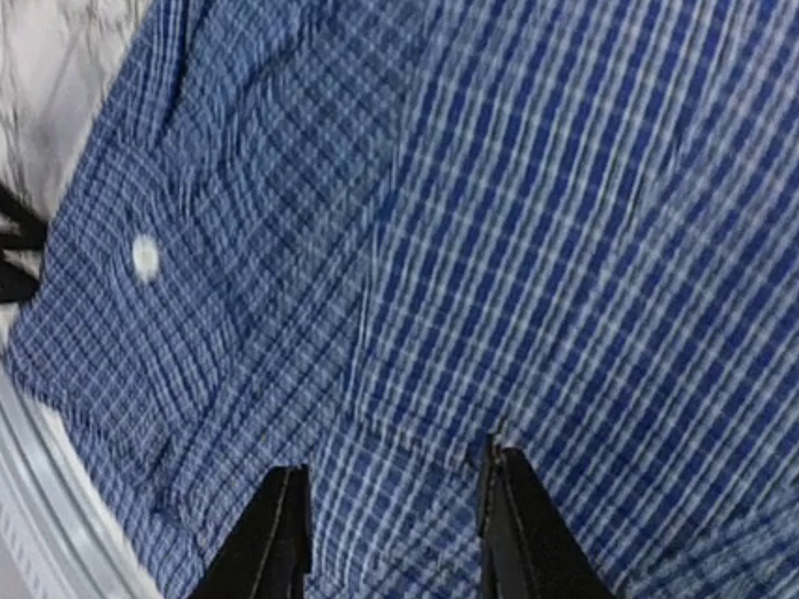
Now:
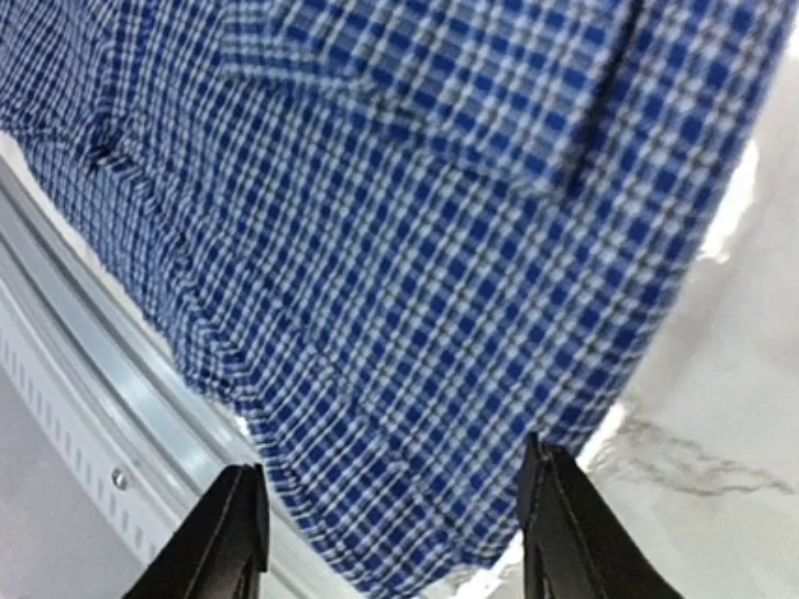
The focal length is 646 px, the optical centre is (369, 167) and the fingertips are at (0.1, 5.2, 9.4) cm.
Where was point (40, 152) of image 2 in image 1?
[88, 441]
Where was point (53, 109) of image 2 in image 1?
[102, 425]
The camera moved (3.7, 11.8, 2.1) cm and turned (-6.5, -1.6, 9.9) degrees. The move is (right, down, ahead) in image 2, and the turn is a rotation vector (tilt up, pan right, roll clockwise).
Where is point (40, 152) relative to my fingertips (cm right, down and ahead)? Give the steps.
Same point in image 1: (88, 441)
Lens distortion: too large to triangulate
Estimated depth ≈ 24.5 cm
Right of the camera ≈ -13.7 cm
Down from the camera ≈ -0.6 cm
From the fingertips = (right, down, depth) - fingertips = (-13.7, -0.6, 24.5) - (0.1, 5.2, 9.4) = (-13.8, -5.8, 15.1) cm
If I closed now, would that point be between the fingertips? no
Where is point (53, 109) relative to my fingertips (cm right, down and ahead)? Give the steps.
Same point in image 1: (102, 425)
Lens distortion: too large to triangulate
Estimated depth ≈ 23.2 cm
Right of the camera ≈ -12.4 cm
Down from the camera ≈ -2.3 cm
From the fingertips = (right, down, depth) - fingertips = (-12.4, -2.3, 23.2) - (0.1, 5.2, 9.4) = (-12.5, -7.5, 13.8) cm
If I closed now, would that point be between the fingertips? no
